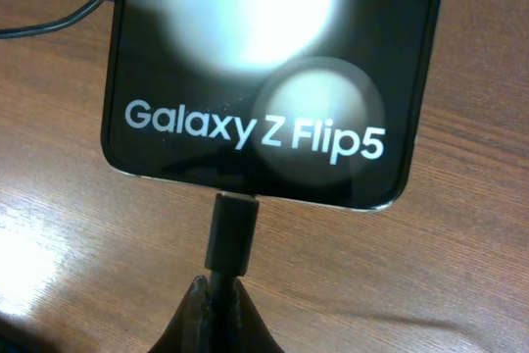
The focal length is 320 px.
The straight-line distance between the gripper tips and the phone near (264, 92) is 6.0 cm.
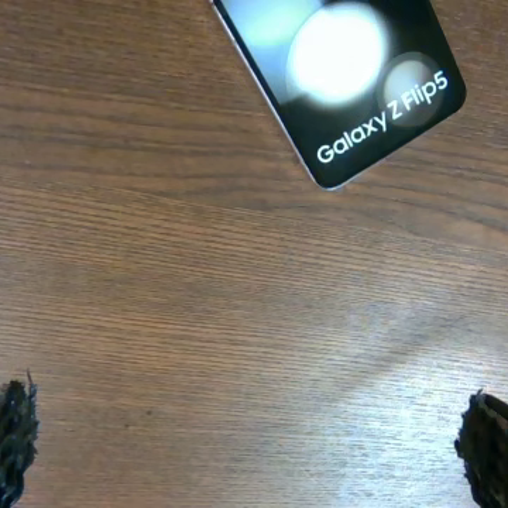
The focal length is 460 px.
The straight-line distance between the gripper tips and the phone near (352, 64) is 13.7 cm.
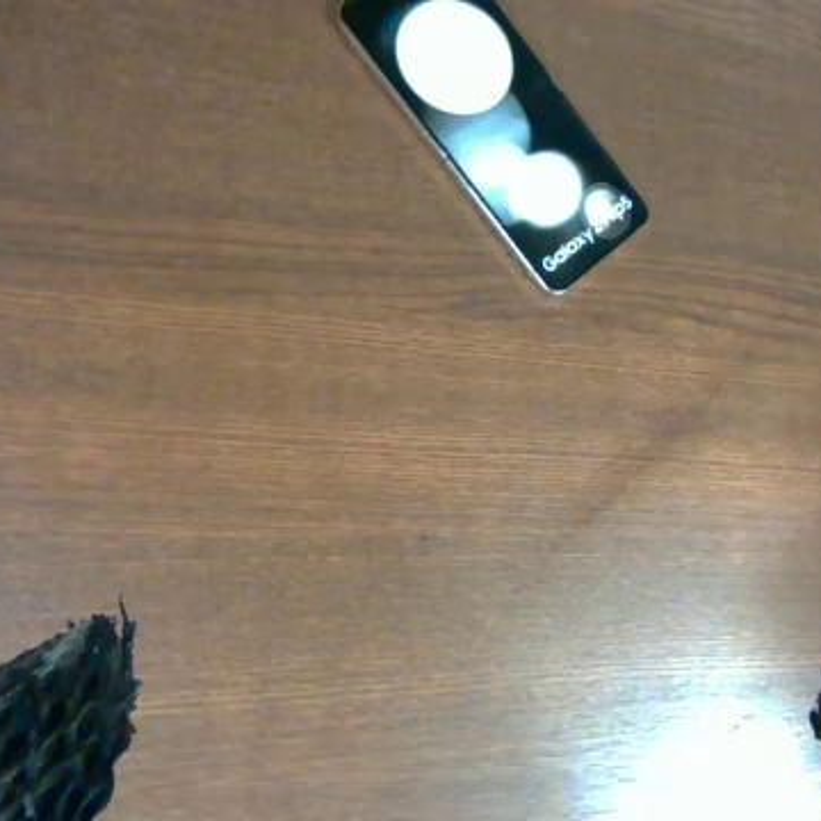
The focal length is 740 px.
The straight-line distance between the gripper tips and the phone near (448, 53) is 32.5 cm.
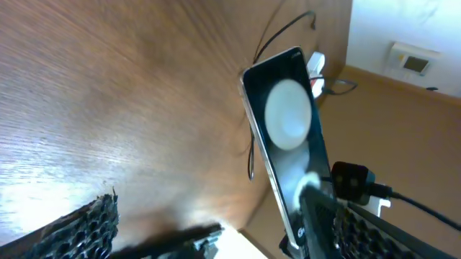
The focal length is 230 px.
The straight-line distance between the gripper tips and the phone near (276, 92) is 10.9 cm.
